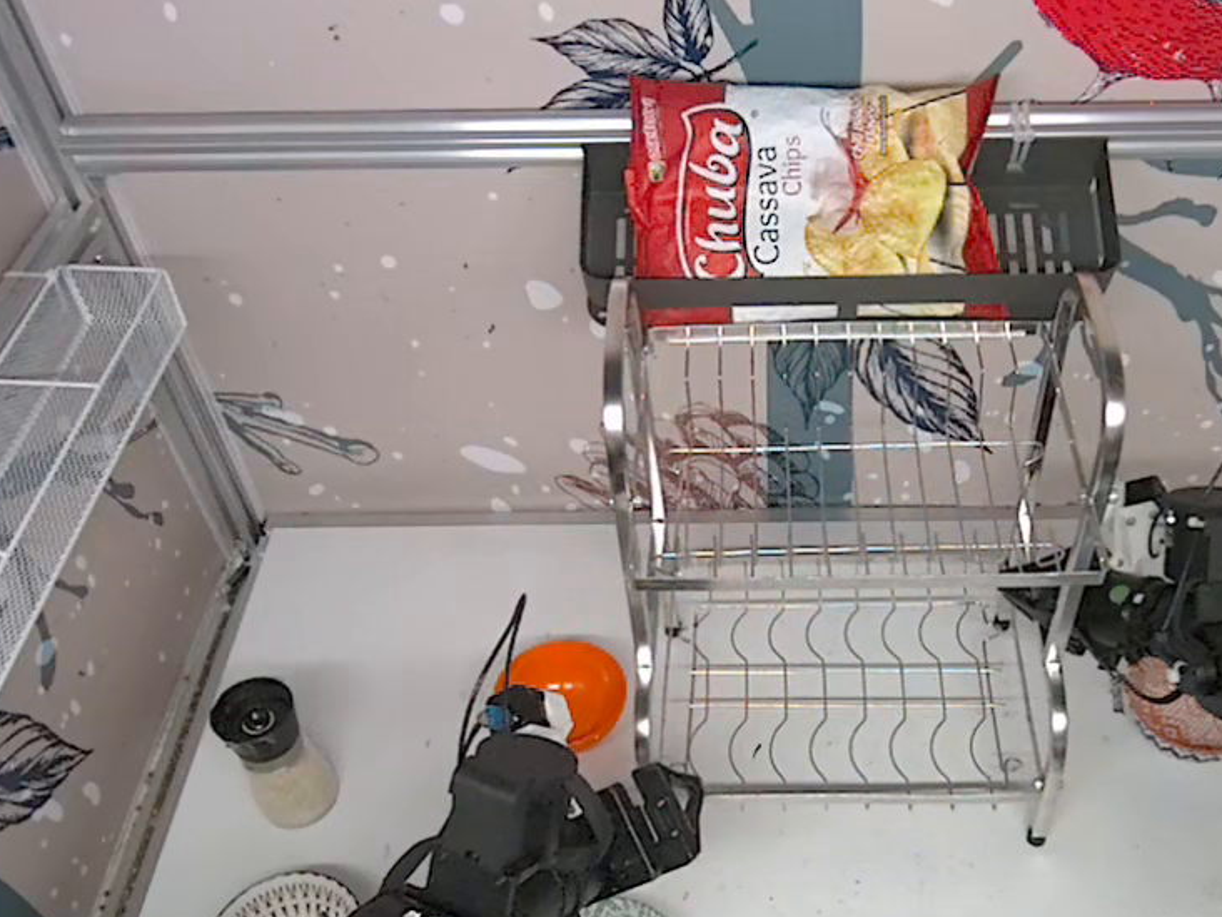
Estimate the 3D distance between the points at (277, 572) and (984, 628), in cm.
71.5
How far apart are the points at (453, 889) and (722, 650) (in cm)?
45.4
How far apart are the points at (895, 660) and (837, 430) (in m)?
0.285
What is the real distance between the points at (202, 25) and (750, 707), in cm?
67.6
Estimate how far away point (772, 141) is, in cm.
88.6
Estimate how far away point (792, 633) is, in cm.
108.0
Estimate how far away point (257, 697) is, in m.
0.952
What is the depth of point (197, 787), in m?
1.050
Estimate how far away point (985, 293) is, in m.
0.933
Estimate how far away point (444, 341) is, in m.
1.141
